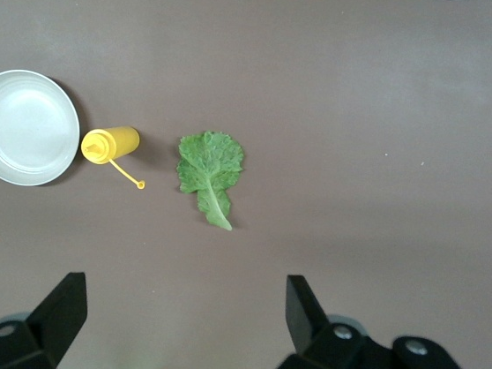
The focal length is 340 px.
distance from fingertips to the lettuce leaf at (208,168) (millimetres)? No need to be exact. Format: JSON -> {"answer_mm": 425}
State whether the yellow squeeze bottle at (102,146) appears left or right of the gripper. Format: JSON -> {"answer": "left"}
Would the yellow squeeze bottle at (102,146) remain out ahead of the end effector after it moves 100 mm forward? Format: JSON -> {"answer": true}
